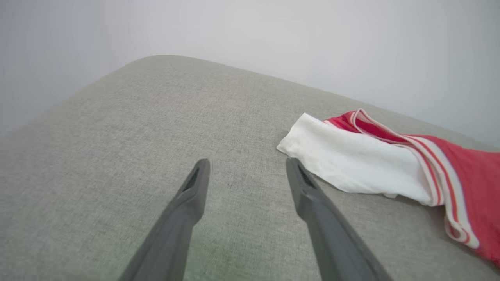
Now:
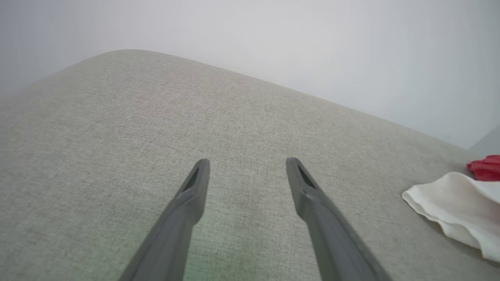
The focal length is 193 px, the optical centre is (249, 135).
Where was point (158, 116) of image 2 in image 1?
[197, 120]
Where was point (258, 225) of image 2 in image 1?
[297, 222]
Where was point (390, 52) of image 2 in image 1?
[420, 49]
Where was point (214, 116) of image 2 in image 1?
[247, 119]
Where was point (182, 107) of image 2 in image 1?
[217, 110]
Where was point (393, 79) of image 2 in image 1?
[423, 76]
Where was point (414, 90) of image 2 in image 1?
[446, 88]
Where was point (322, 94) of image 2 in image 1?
[348, 93]
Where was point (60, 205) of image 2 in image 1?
[123, 200]
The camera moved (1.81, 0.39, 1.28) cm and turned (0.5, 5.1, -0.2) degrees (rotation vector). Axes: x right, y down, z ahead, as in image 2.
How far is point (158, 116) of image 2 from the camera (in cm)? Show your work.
In image 1: (197, 120)
Lens distortion: small
Without the rotation = (197, 120) rotated by (-0.5, -5.1, 0.2) degrees = (178, 121)
Shift in x = 178 - 158 = 20 px
Pixels from centre = 178 - 249 = -71 px
Depth = (focal length * move right - pixels from centre * move ahead) / shift = (193 * 1.81 - (-71) * 1.28) / 20 = (349.33 - (-90.88)) / 20 = 440.21 / 20 = 22.0 cm
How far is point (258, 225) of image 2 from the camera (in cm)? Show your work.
In image 1: (297, 222)
Lens distortion: small
Without the rotation = (297, 222) rotated by (-0.5, -5.1, 0.2) degrees = (279, 223)
Shift in x = 279 - 258 = 21 px
Pixels from centre = 279 - 249 = 30 px
Depth = (focal length * move right - pixels from centre * move ahead) / shift = (193 * 1.81 - 30 * 1.28) / 21 = (349.33 - 38.4) / 21 = 310.93 / 21 = 14.8 cm
